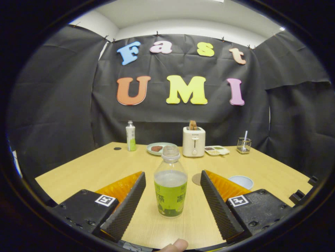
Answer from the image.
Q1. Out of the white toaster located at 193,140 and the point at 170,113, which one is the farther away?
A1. The point at 170,113 is the more distant one.

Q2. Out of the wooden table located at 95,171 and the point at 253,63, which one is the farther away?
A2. The point at 253,63 is the more distant one.

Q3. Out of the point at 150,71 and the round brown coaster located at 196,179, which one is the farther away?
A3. The point at 150,71 is the more distant one.

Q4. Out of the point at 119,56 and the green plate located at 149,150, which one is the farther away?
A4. The point at 119,56 is the more distant one.

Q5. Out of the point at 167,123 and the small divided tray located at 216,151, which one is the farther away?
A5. The point at 167,123 is the more distant one.

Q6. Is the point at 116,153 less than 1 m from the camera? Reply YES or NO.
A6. YES

